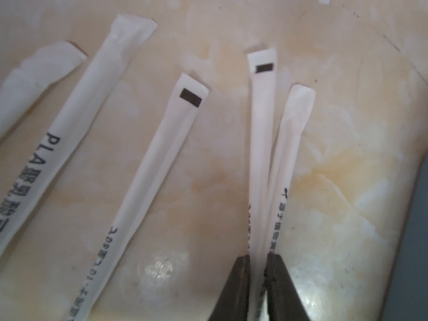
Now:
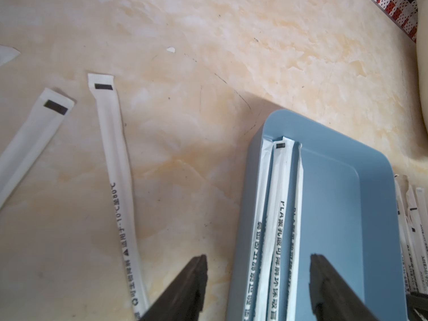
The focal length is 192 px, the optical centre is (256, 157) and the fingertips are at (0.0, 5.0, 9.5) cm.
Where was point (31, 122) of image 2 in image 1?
[169, 117]
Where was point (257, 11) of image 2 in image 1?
out of view
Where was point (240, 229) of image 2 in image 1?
[392, 284]
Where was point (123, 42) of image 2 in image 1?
out of view
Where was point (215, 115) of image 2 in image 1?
[377, 107]
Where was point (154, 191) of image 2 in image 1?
[288, 215]
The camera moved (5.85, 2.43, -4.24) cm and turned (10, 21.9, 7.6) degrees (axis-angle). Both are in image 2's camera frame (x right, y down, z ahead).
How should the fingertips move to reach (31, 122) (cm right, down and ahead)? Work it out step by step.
Match in image 1: (169, 117)
Lens distortion: small
Corrected for the turn = (169, 117) rotated by (-10, -21.9, -7.6) degrees = (54, 165)
Shift in y = 165 - 122 = 43 px
Pixels from centre = 165 - 157 = 8 px
Depth = (focal length × move down - pixels from centre × move ahead) / shift = (192 × 2.43 - 8 × (-4.24)) / 43 = (466.56 - (-33.92)) / 43 = 500.48 / 43 = 11.6 cm
Right of the camera ≈ -13.7 cm
Down from the camera ≈ -2.0 cm
From the fingertips = (right, down, depth) - fingertips = (-13.7, -2.0, 11.6) - (0.0, 5.0, 9.5) = (-13.7, -7.0, 2.1) cm
Between the fingers? no
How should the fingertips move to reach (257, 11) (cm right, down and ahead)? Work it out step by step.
Match in image 1: out of view, so can't triangulate
Estimated depth ≈ 23.2 cm
Right of the camera ≈ 0.1 cm
Down from the camera ≈ -16.5 cm
From the fingertips = (right, down, depth) - fingertips = (0.1, -16.5, 23.2) - (0.0, 5.0, 9.5) = (0.1, -21.5, 13.7) cm
Between the fingers? no
